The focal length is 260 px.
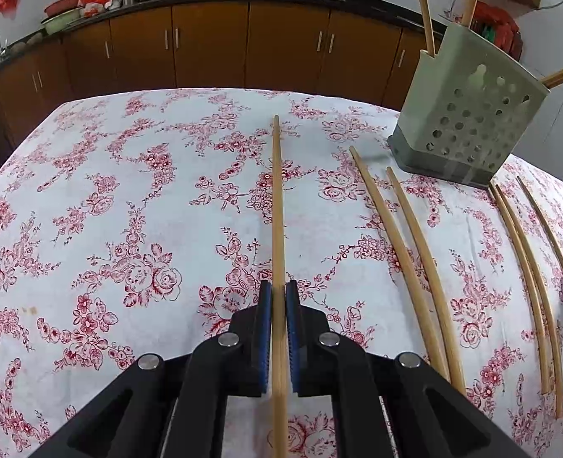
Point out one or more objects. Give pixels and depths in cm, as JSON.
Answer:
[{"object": "table", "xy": [90, 203], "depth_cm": 15.1}, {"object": "bamboo chopstick", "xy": [276, 203], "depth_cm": 16.2}, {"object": "green perforated utensil holder", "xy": [468, 119], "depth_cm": 16.3}]

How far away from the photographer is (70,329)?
0.10 metres

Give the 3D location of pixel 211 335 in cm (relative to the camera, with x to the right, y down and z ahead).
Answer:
(-3.3, 5.0, 11.3)

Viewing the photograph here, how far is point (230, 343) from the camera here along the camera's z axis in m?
0.07

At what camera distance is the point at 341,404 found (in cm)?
4.9

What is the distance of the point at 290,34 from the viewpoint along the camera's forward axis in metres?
0.97

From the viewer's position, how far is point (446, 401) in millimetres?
44

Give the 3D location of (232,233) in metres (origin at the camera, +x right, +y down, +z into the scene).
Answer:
(-0.029, 0.003, 0.150)

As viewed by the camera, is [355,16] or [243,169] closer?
[243,169]

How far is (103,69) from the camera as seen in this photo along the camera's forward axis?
3.228 feet

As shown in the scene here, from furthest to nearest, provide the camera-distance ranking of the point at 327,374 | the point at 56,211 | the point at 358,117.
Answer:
the point at 358,117 > the point at 56,211 > the point at 327,374

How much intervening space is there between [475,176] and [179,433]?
300 millimetres

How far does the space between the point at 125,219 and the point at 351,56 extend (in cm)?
131.1

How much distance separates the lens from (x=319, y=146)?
216 mm

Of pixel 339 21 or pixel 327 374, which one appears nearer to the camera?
pixel 327 374

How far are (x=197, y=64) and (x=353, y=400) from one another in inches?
55.49

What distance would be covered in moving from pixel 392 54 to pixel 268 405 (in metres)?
1.44

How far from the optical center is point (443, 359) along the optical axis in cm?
11.2
